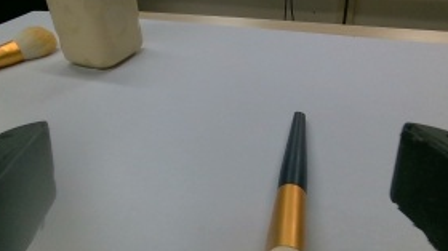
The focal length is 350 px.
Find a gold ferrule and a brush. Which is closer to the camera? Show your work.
Gold ferrule: at (288, 219), depth ≈ 17.8 cm
Brush: at (31, 45), depth ≈ 45.0 cm
Compare the depths: 17.8 < 45.0
Closer: gold ferrule
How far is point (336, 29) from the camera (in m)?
0.49
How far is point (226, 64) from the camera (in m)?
0.38
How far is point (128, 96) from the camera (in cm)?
34.5
